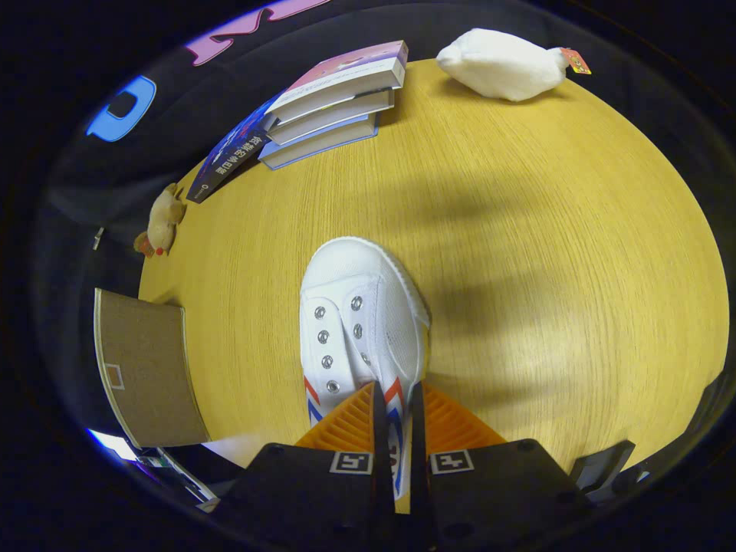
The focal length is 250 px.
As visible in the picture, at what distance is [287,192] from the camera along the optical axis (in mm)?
284

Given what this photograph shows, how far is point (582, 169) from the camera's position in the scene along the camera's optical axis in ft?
0.459

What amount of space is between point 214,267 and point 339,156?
0.245m

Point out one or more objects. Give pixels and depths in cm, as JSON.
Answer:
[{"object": "wooden table", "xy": [556, 229], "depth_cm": 14.5}, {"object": "white shoe", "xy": [356, 322], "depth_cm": 15.1}]

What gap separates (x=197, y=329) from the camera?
313 mm

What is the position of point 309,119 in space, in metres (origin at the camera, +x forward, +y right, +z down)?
(0.234, -0.076, -0.209)

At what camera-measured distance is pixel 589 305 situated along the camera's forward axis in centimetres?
12.1

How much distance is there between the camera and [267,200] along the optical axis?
0.979 ft

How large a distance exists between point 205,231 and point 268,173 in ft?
0.550

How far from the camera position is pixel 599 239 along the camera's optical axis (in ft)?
0.412

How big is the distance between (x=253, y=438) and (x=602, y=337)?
37.3 cm

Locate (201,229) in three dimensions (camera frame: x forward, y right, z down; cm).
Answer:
(38.5, -31.2, -10.0)

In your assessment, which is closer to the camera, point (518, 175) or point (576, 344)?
point (576, 344)

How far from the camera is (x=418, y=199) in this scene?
20.2 cm

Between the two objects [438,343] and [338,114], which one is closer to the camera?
[438,343]

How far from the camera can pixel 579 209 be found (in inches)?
5.43

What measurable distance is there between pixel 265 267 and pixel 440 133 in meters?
0.248

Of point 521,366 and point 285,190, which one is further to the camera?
point 285,190
